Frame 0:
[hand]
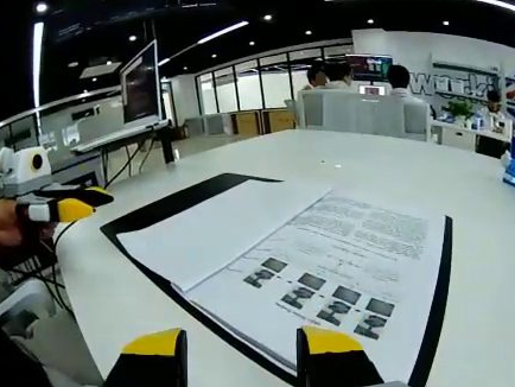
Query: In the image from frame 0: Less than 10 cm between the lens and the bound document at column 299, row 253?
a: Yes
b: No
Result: b: No
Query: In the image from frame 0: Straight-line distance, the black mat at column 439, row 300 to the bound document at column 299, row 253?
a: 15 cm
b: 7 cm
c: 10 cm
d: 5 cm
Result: a: 15 cm
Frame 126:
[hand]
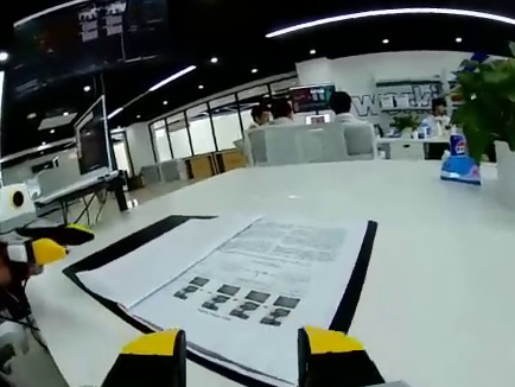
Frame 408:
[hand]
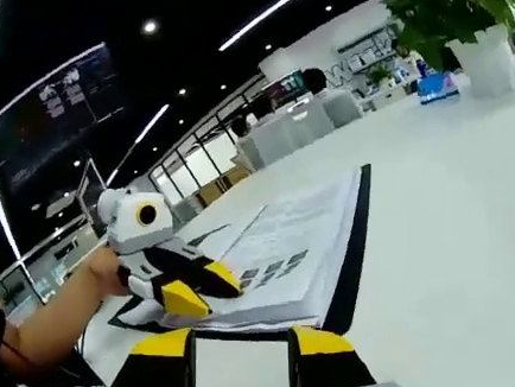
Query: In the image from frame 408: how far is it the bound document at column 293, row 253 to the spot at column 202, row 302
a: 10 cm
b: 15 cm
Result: a: 10 cm
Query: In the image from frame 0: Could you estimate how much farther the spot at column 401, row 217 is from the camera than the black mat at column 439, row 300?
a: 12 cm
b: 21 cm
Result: a: 12 cm
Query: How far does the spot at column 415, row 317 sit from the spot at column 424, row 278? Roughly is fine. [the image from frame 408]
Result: 3 cm
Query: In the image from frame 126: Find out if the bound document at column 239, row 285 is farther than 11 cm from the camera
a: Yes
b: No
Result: a: Yes
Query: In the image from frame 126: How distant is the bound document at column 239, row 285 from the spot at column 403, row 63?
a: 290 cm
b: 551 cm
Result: b: 551 cm
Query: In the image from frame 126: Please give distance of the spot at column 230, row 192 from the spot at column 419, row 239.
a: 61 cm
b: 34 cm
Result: a: 61 cm
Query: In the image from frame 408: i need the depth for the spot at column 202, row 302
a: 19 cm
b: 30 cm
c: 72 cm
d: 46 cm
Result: a: 19 cm
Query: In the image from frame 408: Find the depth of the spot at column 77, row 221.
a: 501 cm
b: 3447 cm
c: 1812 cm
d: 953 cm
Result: a: 501 cm
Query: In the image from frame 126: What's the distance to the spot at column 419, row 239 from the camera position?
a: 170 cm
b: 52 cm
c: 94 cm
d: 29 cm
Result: d: 29 cm
